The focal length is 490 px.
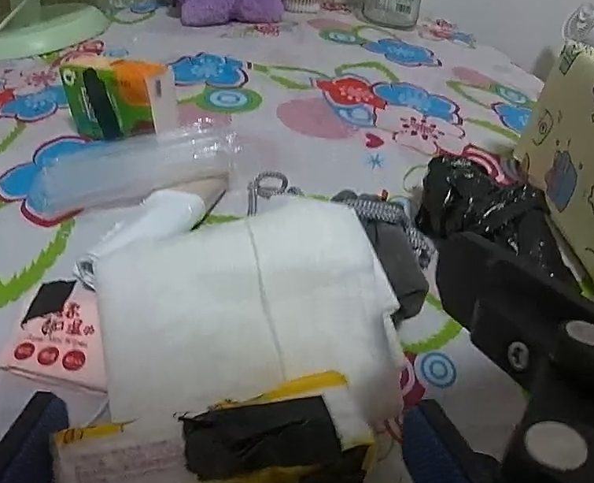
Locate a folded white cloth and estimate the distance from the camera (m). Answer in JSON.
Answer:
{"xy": [251, 301], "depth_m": 0.139}

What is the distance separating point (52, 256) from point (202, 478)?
153 mm

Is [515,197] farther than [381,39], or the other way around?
[381,39]

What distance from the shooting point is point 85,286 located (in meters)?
0.18

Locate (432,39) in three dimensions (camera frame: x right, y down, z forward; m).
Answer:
(0.175, -0.251, 0.556)

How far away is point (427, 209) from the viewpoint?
23.7 cm

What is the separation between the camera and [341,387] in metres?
0.11

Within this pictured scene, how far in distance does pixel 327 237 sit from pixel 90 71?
7.46 inches

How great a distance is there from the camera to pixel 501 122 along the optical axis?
0.38 metres

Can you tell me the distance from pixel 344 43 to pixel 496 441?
1.422 feet

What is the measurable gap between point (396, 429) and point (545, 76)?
3.091 feet

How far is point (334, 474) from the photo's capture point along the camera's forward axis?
99mm

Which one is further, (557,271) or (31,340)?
(557,271)

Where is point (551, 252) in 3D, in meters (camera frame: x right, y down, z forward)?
(0.116, 0.003, 0.197)

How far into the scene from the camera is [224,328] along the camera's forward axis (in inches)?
5.31

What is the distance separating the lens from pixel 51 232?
214 millimetres

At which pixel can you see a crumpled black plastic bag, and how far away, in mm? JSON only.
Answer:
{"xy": [487, 198], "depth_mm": 215}

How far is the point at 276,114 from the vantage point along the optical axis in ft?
1.08

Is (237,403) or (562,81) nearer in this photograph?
(237,403)
